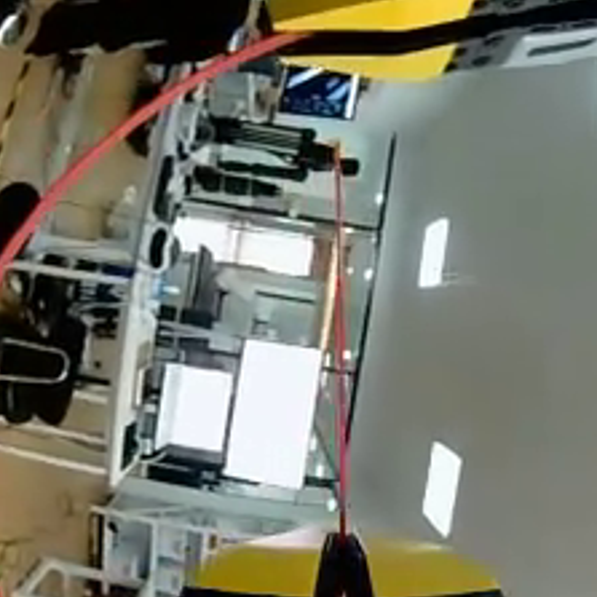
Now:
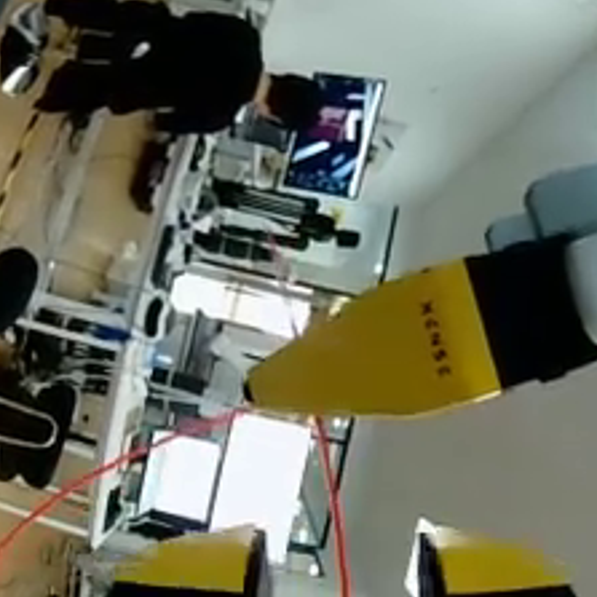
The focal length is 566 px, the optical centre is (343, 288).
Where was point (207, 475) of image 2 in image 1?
[220, 408]
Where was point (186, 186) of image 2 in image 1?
[182, 116]
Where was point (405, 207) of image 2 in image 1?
[402, 137]
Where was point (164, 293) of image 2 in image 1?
[167, 224]
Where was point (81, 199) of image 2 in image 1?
[78, 144]
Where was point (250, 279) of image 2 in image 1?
[252, 217]
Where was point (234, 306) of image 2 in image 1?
[238, 245]
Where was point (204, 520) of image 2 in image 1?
[221, 456]
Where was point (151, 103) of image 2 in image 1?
[143, 36]
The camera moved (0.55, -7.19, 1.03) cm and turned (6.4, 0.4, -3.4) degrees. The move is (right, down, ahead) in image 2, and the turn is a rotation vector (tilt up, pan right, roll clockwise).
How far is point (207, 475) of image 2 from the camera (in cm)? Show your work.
Match in image 1: (220, 408)
Lens distortion: too large to triangulate
Depth ≈ 230.0 cm
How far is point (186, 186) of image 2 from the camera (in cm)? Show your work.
Match in image 1: (182, 116)
Lens distortion: too large to triangulate
Depth ≈ 208.5 cm
